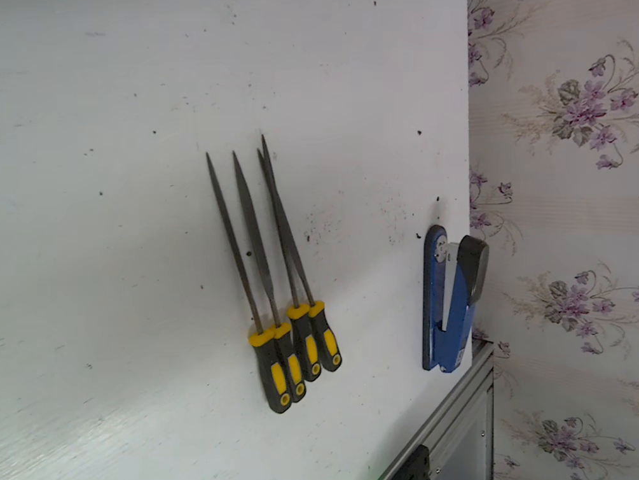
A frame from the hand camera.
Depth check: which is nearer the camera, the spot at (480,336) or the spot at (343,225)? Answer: The spot at (343,225)
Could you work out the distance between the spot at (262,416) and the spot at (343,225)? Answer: 6.2 inches
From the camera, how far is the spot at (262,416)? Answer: 12.3 inches
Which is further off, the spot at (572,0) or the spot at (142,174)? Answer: The spot at (572,0)
